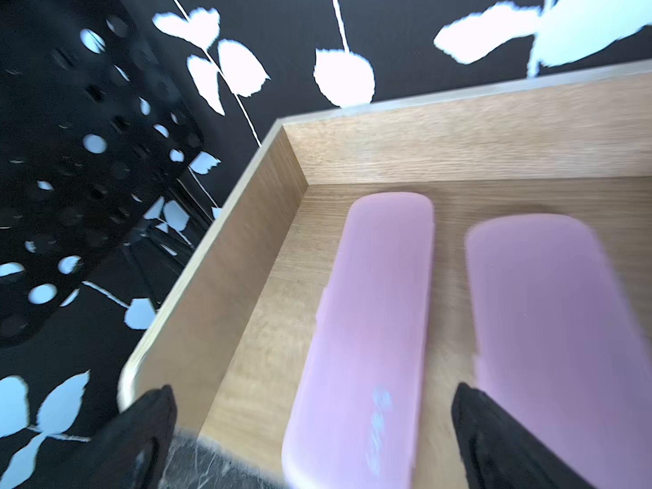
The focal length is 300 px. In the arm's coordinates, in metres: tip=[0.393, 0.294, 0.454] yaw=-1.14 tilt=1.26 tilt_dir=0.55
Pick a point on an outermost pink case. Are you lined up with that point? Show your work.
Outermost pink case: at (351, 434)
Where the gripper would land, going straight down: (384, 461)
Error right in the image ≈ -0.018 m
Error up in the image ≈ 0.013 m
Image right, in the arm's axes = (cos(yaw), sin(yaw)) = (cos(-1.14), sin(-1.14)) = (0.418, -0.909)
Image up, in the arm's axes = (-sin(yaw), cos(yaw)) = (0.909, 0.418)
Move = error right · image right + error up · image up = -0.018 · (0.418, -0.909) + 0.013 · (0.909, 0.418) = (0.004, 0.022) m
New position = tip + move = (0.393, 0.294) + (0.004, 0.022) = (0.397, 0.316) m
Distance to move = √(0.004² + 0.022²) = 0.022 m
Lined up (within 0.02 m)? 0.022 ≥ 0.02, so no
